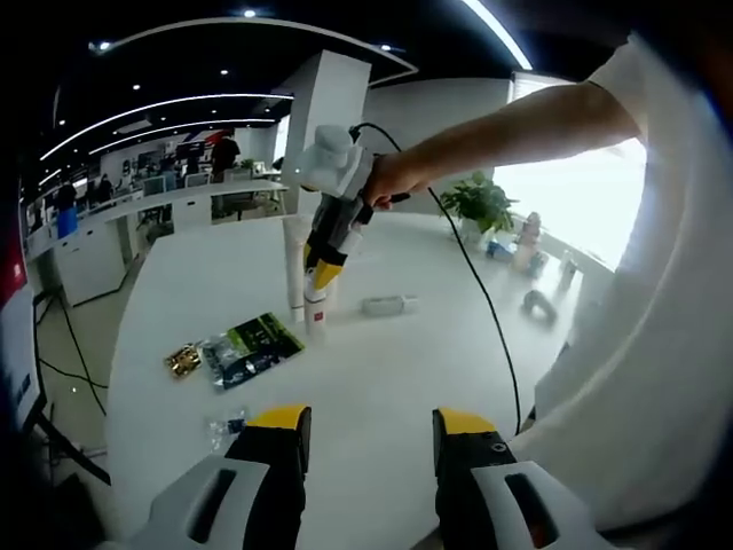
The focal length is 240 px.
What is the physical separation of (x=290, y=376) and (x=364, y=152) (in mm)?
303

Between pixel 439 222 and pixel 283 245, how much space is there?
1044 mm

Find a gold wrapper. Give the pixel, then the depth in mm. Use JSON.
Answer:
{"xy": [182, 360], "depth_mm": 283}

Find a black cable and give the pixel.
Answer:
(486, 298)

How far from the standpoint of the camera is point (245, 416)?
244mm

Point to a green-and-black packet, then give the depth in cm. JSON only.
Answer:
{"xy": [250, 345], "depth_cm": 34.6}

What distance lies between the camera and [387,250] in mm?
812

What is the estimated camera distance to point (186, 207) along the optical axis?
161.3cm

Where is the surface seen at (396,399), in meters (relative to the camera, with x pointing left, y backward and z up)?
(-0.031, -0.312, -0.138)

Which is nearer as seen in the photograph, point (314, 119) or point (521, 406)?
point (521, 406)

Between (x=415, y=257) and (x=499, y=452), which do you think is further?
(x=415, y=257)

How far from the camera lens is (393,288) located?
0.584 metres

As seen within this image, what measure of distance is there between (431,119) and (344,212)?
312.9cm

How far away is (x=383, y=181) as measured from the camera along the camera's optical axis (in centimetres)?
25.6

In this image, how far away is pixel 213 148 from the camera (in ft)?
9.347

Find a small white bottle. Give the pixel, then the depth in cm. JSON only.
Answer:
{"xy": [387, 305], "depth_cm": 48.6}

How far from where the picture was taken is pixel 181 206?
157.5cm

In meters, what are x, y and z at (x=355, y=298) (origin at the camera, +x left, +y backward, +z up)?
(0.040, -0.518, 0.000)

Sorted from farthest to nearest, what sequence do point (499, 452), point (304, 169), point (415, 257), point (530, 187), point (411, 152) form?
point (530, 187), point (415, 257), point (411, 152), point (304, 169), point (499, 452)

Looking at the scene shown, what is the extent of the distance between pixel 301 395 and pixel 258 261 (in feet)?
1.462

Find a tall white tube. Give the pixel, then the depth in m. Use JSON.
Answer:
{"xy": [296, 273], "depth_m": 0.365}

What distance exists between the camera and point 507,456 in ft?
0.200

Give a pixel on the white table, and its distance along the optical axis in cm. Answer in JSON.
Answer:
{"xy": [378, 367], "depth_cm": 35.8}
